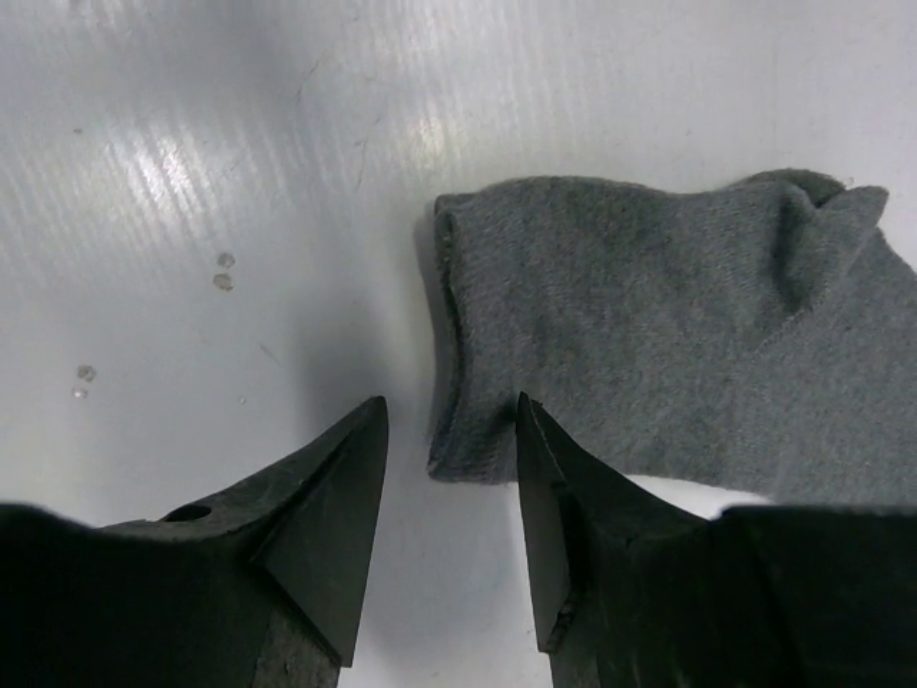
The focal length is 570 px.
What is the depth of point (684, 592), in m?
0.04
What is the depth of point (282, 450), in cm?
14.9
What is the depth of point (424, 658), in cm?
17.4
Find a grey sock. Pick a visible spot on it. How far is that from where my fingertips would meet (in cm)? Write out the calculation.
Where the fingertips would meet: at (449, 411), depth: about 14.9 cm
Grey sock: at (718, 337), depth: about 17.1 cm
Forward = object depth - fingertip depth = 17.1 - 14.9 = 2.2 cm
Right of the fingertips: about 8.1 cm
Down from the fingertips: about -2.0 cm
Total distance = sqrt(forward^2 + right^2 + down^2) = sqrt(2.2^2 + 8.1^2 + (-2.0)^2) = 8.6 cm
